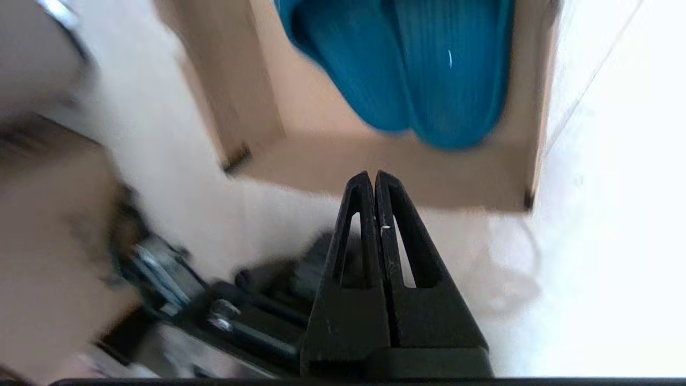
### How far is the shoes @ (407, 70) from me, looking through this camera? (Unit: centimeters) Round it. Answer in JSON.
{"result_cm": 34}

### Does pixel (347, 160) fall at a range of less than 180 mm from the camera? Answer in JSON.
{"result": false}

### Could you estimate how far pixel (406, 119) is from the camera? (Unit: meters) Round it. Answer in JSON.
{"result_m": 0.37}

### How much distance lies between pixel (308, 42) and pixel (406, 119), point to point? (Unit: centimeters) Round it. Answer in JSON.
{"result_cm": 13}

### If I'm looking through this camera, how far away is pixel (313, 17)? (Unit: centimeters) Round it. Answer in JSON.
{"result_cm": 34}

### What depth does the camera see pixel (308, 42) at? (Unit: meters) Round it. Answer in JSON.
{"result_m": 0.36}

